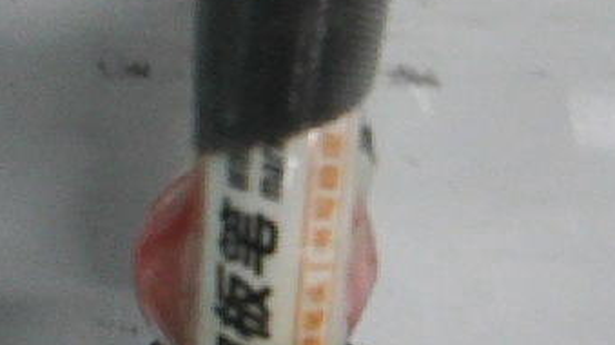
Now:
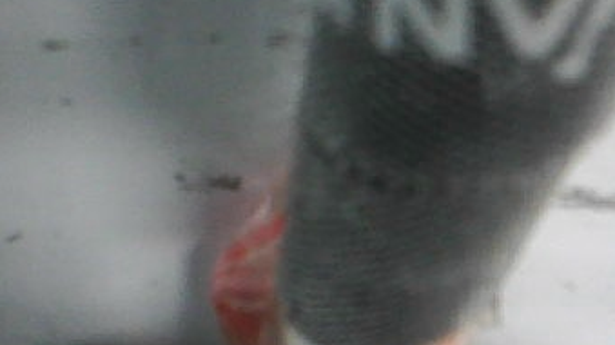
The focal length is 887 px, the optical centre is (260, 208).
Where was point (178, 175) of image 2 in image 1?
[100, 63]
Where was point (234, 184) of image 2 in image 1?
[145, 71]
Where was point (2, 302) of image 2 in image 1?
out of view
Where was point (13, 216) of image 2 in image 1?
out of view
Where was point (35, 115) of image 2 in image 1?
out of view
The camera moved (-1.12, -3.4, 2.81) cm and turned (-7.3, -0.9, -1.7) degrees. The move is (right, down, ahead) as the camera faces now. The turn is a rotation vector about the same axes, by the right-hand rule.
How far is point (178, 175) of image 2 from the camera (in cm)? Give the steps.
Match in image 1: (100, 63)
Lens distortion: small
Without the rotation = (100, 63) rotated by (7.3, 0.9, 1.7) degrees = (116, -60)
Shift in y = -60 − 175 = -235 px
Pixels from centre = -60 − 208 = -268 px
Depth = (focal length × move down − pixels from centre × move ahead) / shift = (887 × (-3.4) − (-268) × 2.81) / (-235) = (-3015.8 − (-753.08)) / (-235) = -2262.72 / (-235) = 9.6 cm
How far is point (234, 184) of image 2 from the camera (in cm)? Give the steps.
Match in image 1: (145, 71)
Lens distortion: small
Without the rotation = (145, 71) rotated by (7.3, 0.9, 1.7) degrees = (162, -51)
Shift in y = -51 − 184 = -235 px
Pixels from centre = -51 − 208 = -259 px
Depth = (focal length × move down − pixels from centre × move ahead) / shift = (887 × (-3.4) − (-259) × 2.81) / (-235) = (-3015.8 − (-727.79)) / (-235) = -2288.01 / (-235) = 9.7 cm
